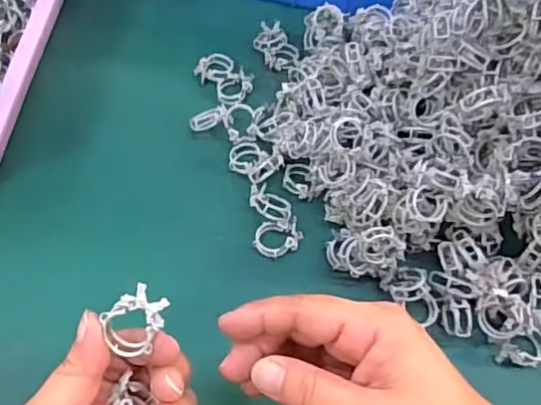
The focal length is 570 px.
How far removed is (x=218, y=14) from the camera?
1.696 feet

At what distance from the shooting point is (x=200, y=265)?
0.396 m

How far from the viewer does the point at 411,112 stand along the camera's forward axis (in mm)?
415

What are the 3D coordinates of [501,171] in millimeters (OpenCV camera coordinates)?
(133, -19, 361)

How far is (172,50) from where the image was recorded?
0.488m

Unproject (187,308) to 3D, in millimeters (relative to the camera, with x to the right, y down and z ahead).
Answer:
(-57, 70, 378)

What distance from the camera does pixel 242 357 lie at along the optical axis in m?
0.280

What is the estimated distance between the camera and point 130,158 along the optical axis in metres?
0.436

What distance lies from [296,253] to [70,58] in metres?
0.256

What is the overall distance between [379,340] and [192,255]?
0.584 ft

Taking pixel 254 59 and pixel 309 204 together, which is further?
pixel 254 59

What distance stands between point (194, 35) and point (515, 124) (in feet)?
0.907

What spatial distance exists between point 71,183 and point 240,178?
129mm

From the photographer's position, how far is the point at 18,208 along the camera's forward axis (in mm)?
398

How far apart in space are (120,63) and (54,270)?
19.3cm

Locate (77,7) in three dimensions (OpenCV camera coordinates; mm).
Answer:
(-179, -179, 496)

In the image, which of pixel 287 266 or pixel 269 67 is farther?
pixel 269 67

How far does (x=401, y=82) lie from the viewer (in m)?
0.425

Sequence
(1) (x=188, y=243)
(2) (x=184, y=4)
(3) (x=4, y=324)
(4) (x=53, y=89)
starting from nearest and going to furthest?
(3) (x=4, y=324), (1) (x=188, y=243), (4) (x=53, y=89), (2) (x=184, y=4)

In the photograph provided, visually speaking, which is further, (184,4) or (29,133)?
(184,4)

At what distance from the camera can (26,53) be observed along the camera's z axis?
0.370 m

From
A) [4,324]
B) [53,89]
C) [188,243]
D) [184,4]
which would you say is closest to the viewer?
[4,324]

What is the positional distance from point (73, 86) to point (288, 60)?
184 mm
